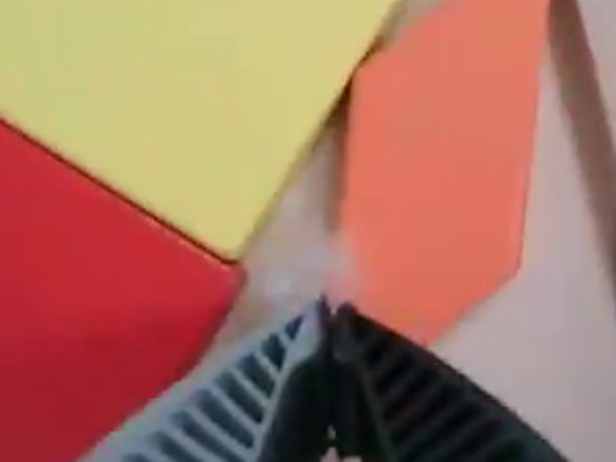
**Estimate the camera's range to the surface at (132, 242). (Unit: cm)**
The camera is 12.8 cm from the surface at (132, 242).

**How far is the surface at (270, 382) from me, looking through this camera? (Unit: cm)**
I'd estimate 10.9 cm.

**What's the camera depth reading for the surface at (361, 79)? (Unit: cm)**
Somewhere near 12.7 cm.

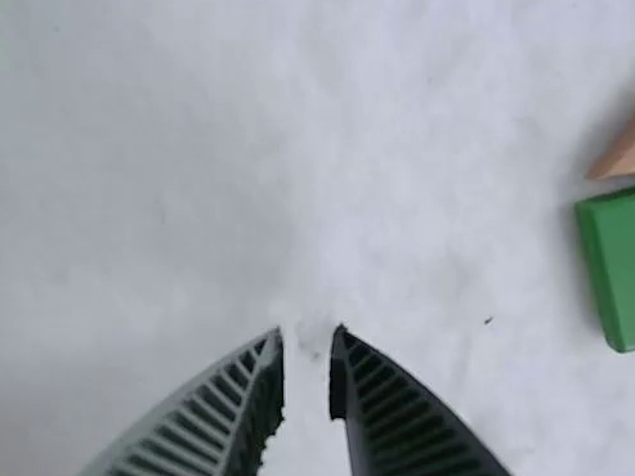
**Estimate the camera's range to the surface at (385, 218). (Unit: cm)**
The camera is 13.4 cm from the surface at (385, 218).

**How far is the surface at (593, 295) from me, looking through this camera? (Unit: cm)**
I'd estimate 13.4 cm.

**What's the camera depth reading for the surface at (284, 209)? (Unit: cm)**
Somewhere near 13.6 cm.

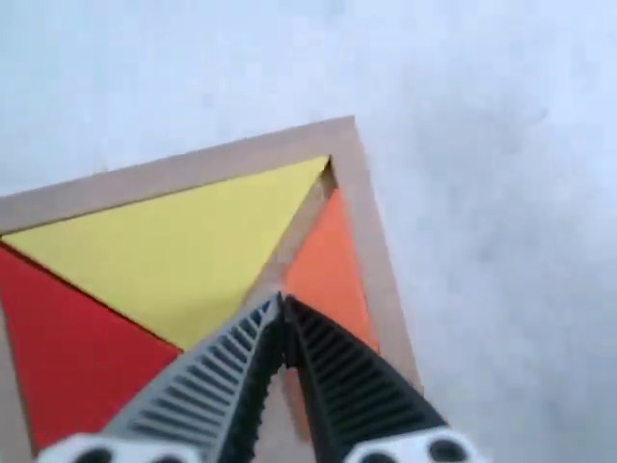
**Estimate the camera's range to the surface at (390, 50). (Unit: cm)**
The camera is 13.7 cm from the surface at (390, 50).

**How far is the surface at (450, 386) from me, looking through this camera? (Unit: cm)**
I'd estimate 13.3 cm.

**What's the camera depth reading for the surface at (551, 86)? (Unit: cm)**
Somewhere near 13.7 cm.

